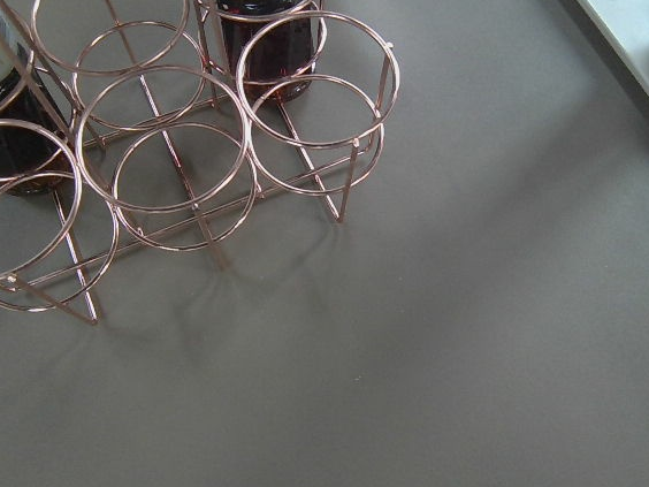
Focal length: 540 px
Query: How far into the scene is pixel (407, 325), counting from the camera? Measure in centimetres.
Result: 36.1 centimetres
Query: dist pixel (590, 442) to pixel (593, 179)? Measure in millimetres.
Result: 188 millimetres
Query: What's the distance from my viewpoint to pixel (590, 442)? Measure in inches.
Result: 13.4 inches
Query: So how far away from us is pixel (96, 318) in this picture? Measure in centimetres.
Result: 35.1 centimetres
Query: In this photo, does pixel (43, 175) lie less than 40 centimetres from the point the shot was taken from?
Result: yes
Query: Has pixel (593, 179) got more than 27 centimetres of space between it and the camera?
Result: yes
